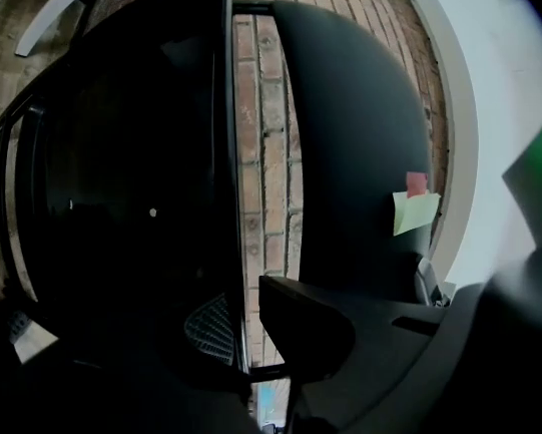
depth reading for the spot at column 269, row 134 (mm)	301
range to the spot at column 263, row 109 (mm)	281
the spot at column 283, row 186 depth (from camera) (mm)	344
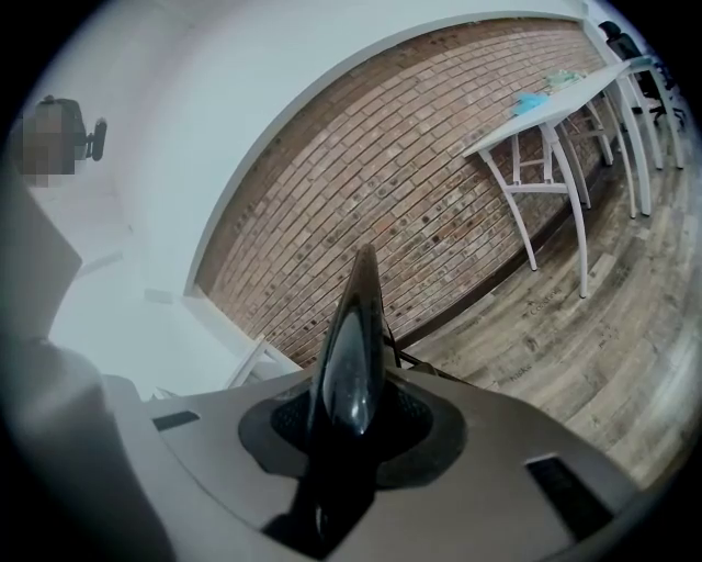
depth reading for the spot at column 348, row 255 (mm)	853
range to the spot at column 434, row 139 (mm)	581
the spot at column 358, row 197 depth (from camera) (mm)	733
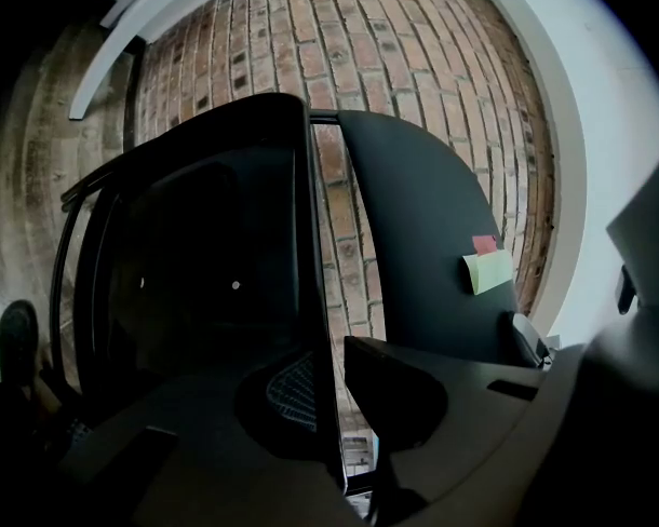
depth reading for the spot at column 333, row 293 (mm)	407
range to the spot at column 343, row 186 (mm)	311
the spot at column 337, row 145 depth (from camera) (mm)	280
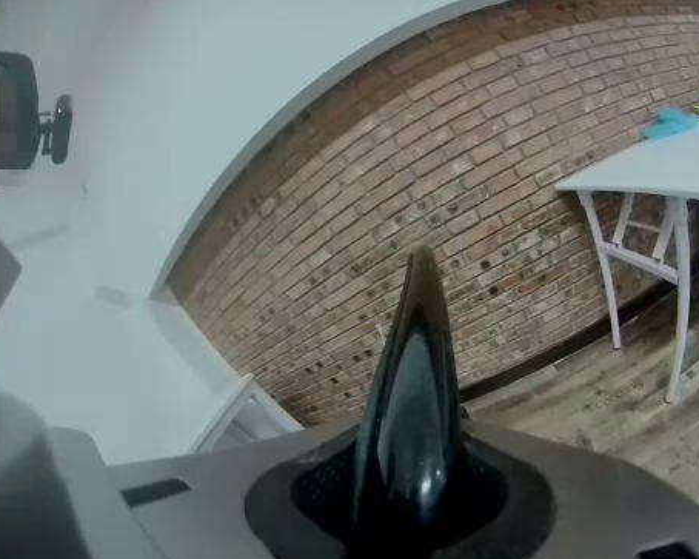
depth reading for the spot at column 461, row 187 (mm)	696
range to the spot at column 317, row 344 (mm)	1086
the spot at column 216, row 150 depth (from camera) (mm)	770
